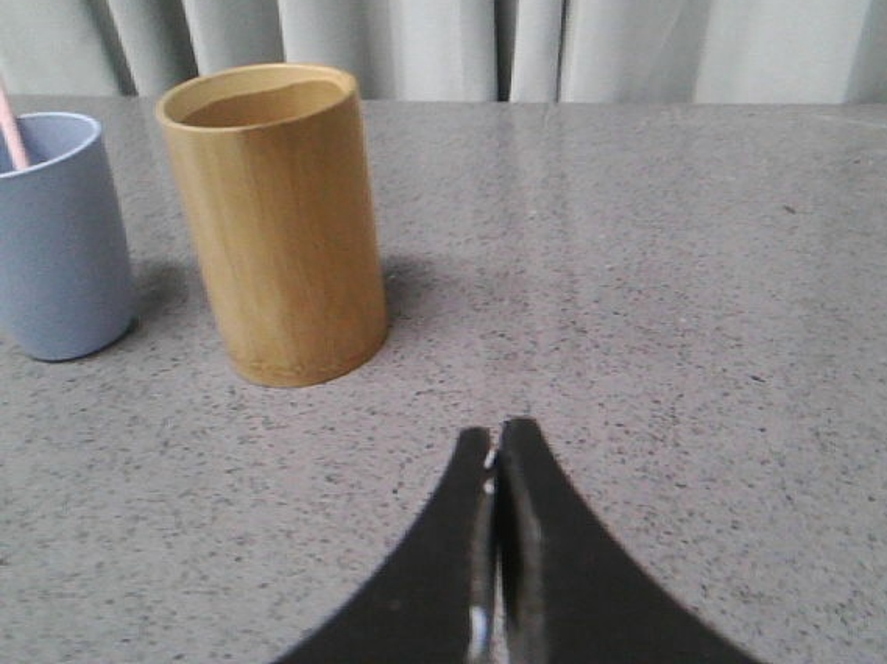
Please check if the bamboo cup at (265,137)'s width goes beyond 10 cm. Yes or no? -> no
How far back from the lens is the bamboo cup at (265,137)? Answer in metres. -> 0.291 m
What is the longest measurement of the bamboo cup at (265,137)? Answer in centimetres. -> 14.7 cm
